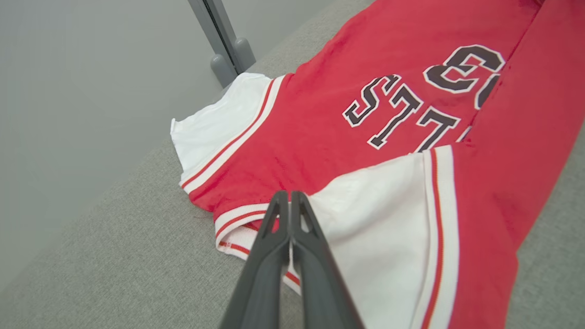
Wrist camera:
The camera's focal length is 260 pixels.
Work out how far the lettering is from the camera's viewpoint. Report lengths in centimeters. Approximately 21.8 cm
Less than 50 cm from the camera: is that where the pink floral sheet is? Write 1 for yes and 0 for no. This image doesn't seem to have a pink floral sheet in it.
